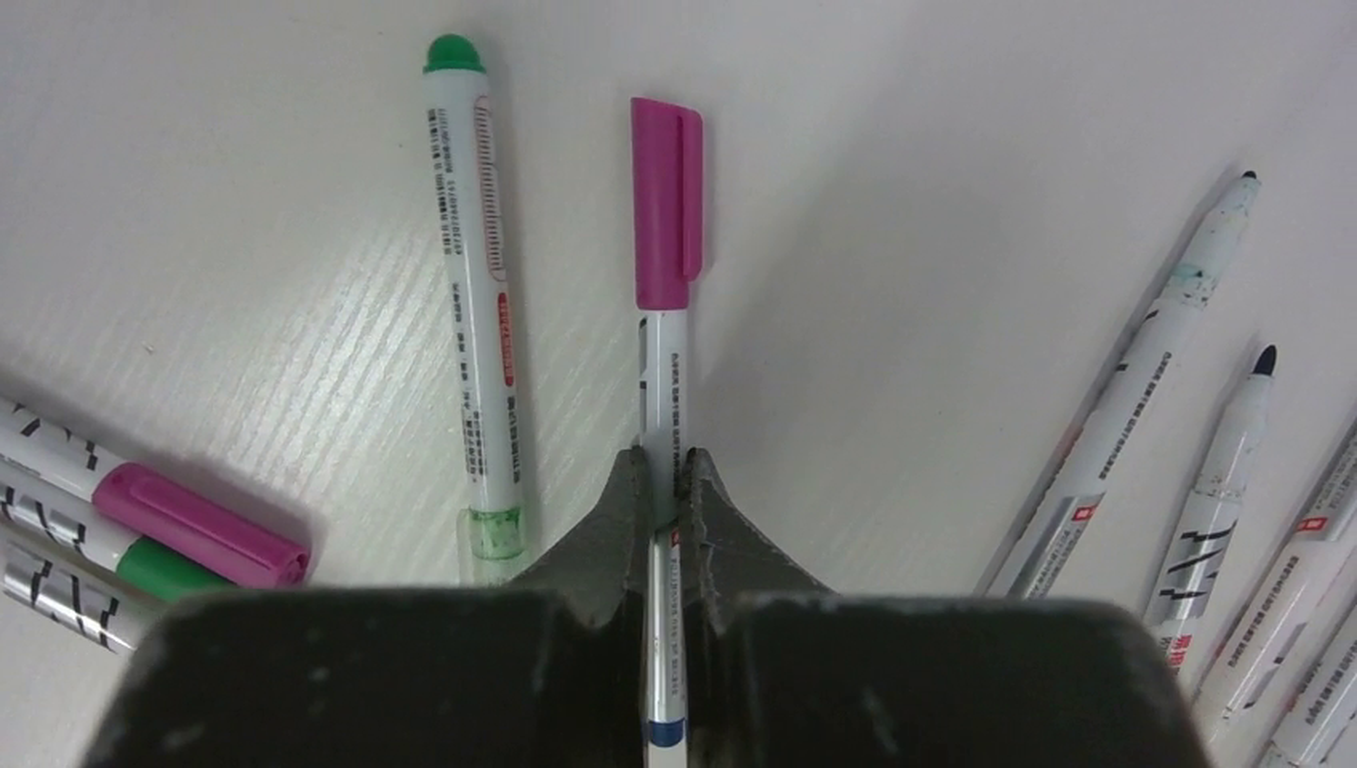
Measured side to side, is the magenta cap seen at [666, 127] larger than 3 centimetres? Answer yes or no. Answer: no
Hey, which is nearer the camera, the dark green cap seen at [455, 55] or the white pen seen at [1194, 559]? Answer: dark green cap
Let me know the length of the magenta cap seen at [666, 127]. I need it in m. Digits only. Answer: 0.038
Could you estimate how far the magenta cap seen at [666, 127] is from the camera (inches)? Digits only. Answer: 5.1
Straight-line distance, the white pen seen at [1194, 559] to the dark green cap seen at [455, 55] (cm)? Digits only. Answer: 19.8
